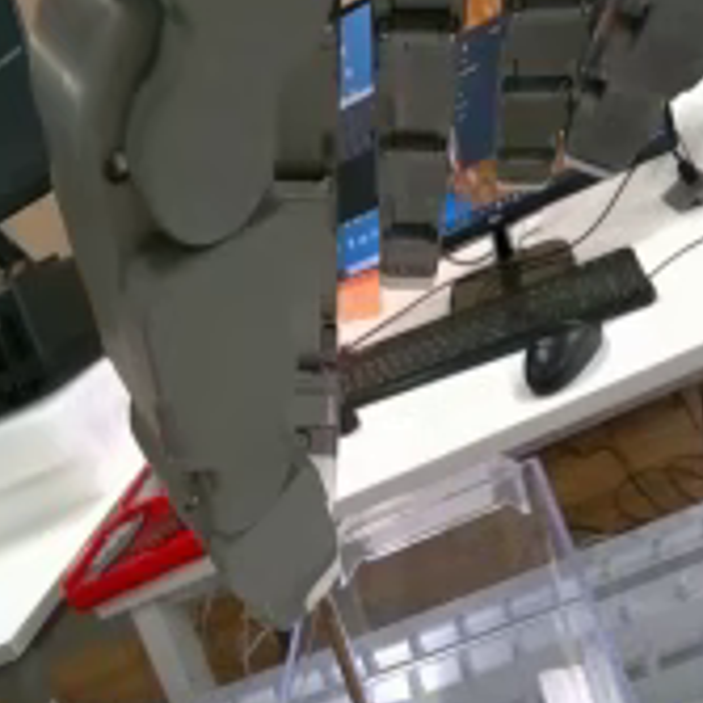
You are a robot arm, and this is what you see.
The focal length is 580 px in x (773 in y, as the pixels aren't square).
Let me know the depth of the surface at 166,646. Answer in centimeters. Leave out the unit. 66.0
How far away from the viewer does the surface at 56,570 sit? Answer in centimeters. Leave out the unit. 76.5
Looking at this photo, what's the depth of the surface at 448,671? Answer in centimeters. Leave out the unit. 26.2
Tell me which of the surface at 574,376 and the surface at 515,612 is more distant from the lens. surface at 574,376
Depth ordering question: the surface at 355,435 in front of the surface at 557,364 relative to the camera? No.
